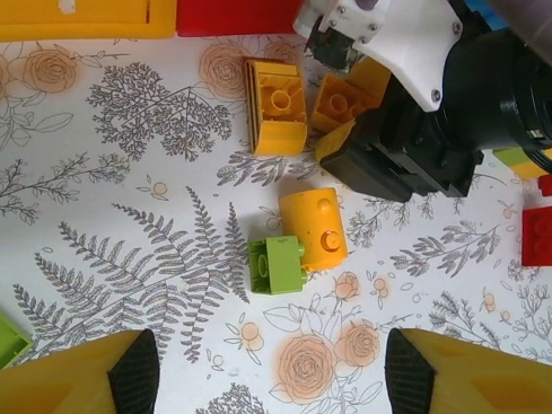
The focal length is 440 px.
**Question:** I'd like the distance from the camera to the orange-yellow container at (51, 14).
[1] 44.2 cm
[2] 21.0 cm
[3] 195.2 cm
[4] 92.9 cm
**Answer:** 2

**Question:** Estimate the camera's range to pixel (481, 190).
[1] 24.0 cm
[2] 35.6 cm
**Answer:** 2

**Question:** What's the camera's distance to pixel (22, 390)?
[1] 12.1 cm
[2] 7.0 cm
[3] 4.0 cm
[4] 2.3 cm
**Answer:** 2

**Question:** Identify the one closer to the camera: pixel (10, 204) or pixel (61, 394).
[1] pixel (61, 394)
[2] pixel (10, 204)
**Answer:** 1

